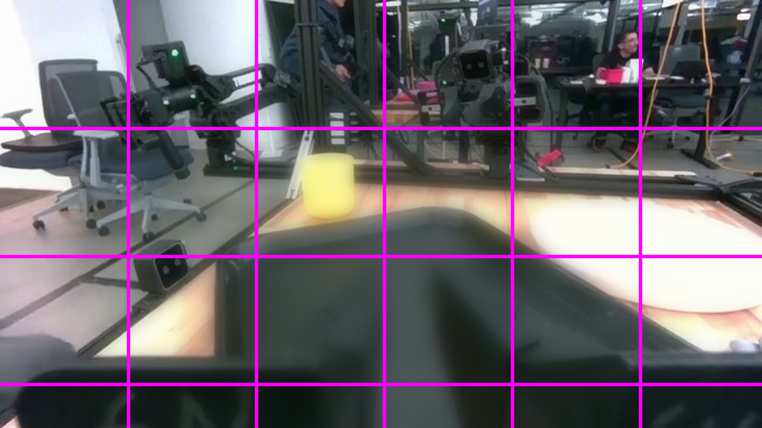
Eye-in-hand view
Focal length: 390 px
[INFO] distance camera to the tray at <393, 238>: 54.4cm.
